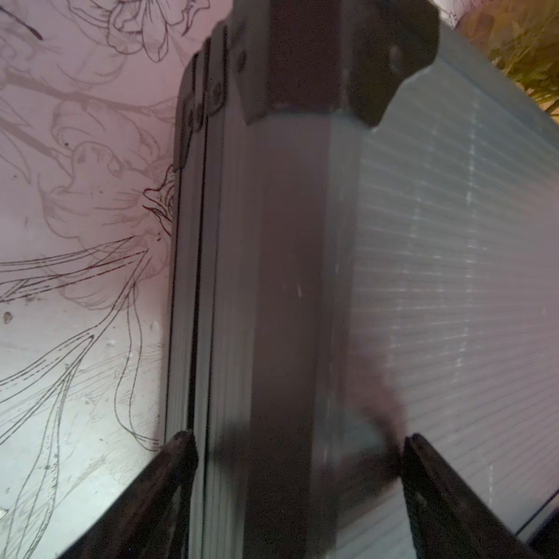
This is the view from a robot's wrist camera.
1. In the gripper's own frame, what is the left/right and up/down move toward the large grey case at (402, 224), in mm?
29 millimeters to the right, 60 millimeters up.
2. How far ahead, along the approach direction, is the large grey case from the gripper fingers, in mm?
22 millimeters.
